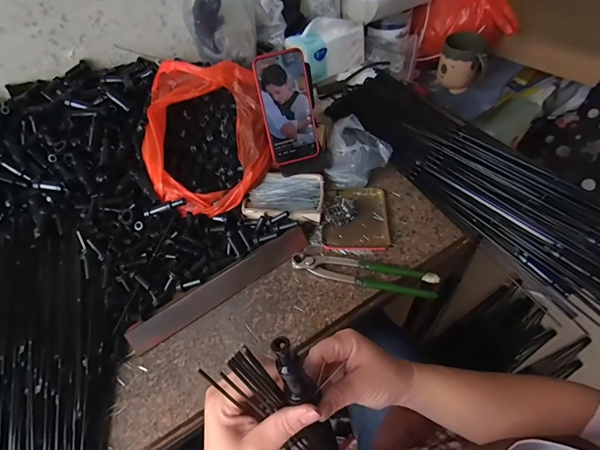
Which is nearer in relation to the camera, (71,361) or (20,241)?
(71,361)

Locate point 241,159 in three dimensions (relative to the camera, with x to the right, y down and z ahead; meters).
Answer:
(-0.095, -0.104, 0.549)

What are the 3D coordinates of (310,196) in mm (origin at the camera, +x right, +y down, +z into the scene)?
(15, -46, 577)

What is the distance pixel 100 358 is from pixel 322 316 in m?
0.30

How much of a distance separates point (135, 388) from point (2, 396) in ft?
0.49

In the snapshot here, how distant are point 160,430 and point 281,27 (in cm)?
73.9

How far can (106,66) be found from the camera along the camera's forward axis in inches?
27.42

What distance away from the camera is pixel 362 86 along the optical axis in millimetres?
691

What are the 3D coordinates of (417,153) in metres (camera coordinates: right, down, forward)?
(0.192, -0.118, 0.602)

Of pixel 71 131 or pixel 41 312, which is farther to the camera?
pixel 71 131

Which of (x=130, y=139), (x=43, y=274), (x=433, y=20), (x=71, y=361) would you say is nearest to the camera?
(x=71, y=361)

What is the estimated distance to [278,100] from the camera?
0.54 m

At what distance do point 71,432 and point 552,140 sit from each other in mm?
1437

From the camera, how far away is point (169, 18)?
28.01 inches

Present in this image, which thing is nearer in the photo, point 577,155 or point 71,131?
point 71,131

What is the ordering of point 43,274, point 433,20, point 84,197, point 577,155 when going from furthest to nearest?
point 577,155, point 433,20, point 84,197, point 43,274

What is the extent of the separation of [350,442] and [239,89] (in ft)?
2.04

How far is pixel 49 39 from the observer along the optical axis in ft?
2.01

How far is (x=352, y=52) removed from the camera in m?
0.76

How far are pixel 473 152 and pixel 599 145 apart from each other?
0.85m

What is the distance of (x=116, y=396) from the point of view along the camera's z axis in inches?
16.80

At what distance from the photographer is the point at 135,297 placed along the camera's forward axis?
48.8 centimetres

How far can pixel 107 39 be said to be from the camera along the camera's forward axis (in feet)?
2.19
